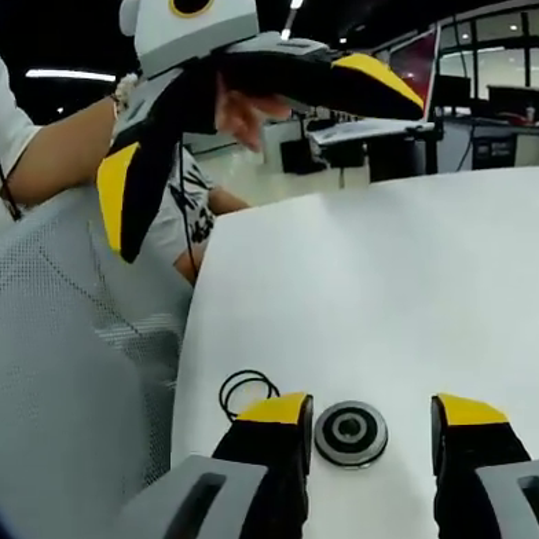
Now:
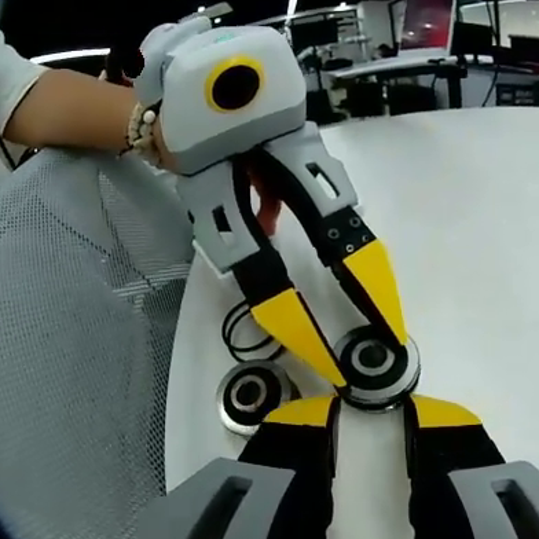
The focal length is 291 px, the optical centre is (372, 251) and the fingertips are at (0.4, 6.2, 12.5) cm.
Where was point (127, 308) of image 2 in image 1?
[126, 367]
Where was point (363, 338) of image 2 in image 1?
[342, 412]
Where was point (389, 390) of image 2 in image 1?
[363, 454]
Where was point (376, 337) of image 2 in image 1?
[353, 411]
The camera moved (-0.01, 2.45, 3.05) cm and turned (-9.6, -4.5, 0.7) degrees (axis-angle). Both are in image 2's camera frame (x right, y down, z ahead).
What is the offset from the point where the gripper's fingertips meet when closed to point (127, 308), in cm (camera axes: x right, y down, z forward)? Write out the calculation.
Same point in image 1: (126, 367)
Lens distortion: too large to triangulate
Estimated depth ≈ 17.6 cm
Right of the camera ≈ -20.5 cm
Down from the camera ≈ 4.8 cm
From the fingertips = (right, down, depth) - fingertips = (-20.5, 4.8, 17.6) - (0.4, 6.2, 12.5) = (-20.9, -1.4, 5.1) cm
Between the fingers? no
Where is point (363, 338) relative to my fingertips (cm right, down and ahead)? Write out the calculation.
Same point in image 1: (342, 412)
Lens distortion: too large to triangulate
Estimated depth ≈ 13.5 cm
Right of the camera ≈ -0.4 cm
Down from the camera ≈ 4.2 cm
From the fingertips = (right, down, depth) - fingertips = (-0.4, 4.2, 13.5) - (0.4, 6.2, 12.5) = (-0.8, -2.0, 1.0) cm
Between the fingers? no
